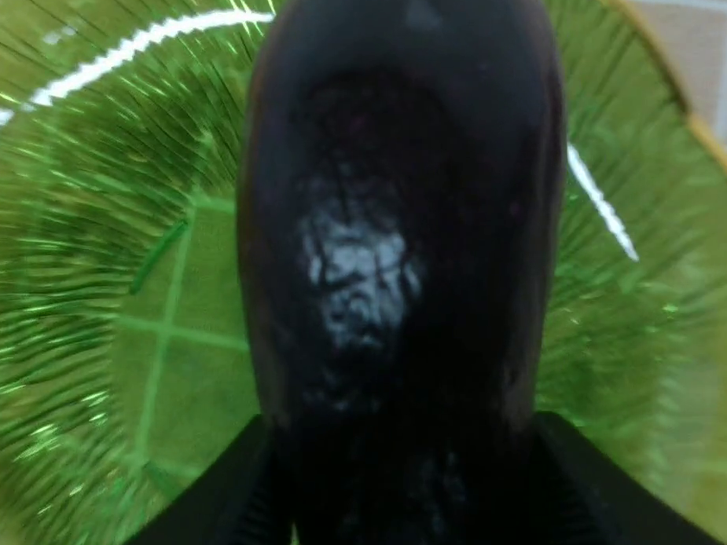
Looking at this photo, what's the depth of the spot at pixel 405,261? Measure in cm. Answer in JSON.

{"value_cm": 8.0}

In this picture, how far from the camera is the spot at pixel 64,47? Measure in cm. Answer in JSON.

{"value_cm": 20.6}

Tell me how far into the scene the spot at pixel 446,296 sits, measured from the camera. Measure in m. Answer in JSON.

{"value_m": 0.081}

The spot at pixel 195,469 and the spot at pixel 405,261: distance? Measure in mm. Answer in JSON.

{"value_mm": 165}

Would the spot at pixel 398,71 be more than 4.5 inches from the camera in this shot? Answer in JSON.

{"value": false}

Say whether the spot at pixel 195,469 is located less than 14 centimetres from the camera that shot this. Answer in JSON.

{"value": false}

